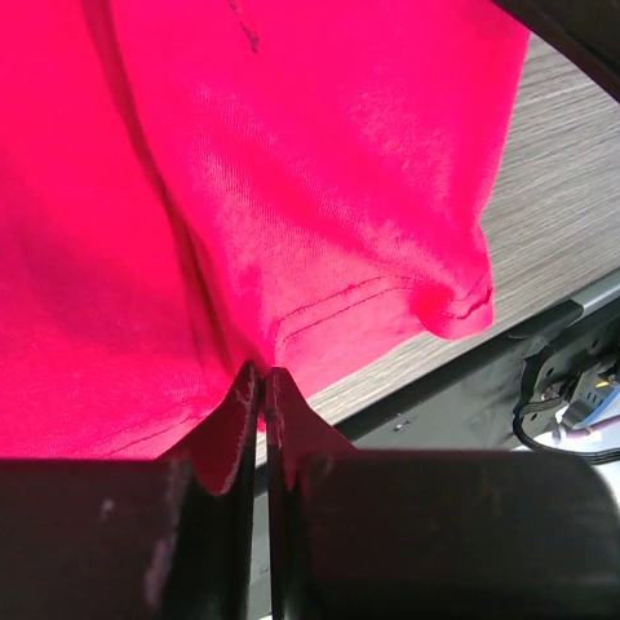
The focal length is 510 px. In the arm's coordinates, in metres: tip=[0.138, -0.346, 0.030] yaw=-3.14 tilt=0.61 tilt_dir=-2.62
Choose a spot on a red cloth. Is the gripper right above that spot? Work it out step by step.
Red cloth: at (127, 199)
Spot straight below the gripper: (247, 355)
Offset right in the picture ~ -0.028 m
Offset up in the picture ~ 0.054 m
Picture right, in the arm's axes = (cos(yaw), sin(yaw)) = (cos(-3.14), sin(-3.14)) = (-1.000, -0.002)
Picture up, in the arm's axes = (-sin(yaw), cos(yaw)) = (0.002, -1.000)
Move = offset right * picture right + offset up * picture up = -0.028 * (-1.000, -0.002) + 0.054 * (0.002, -1.000) = (0.028, -0.054) m
Target = tip + move = (0.138, -0.346) + (0.028, -0.054) = (0.166, -0.400) m
Length of the move = sqrt(0.028**2 + (-0.054)**2) = 0.061 m
Lined up (within 0.02 m)? 0.061 >= 0.02, so no
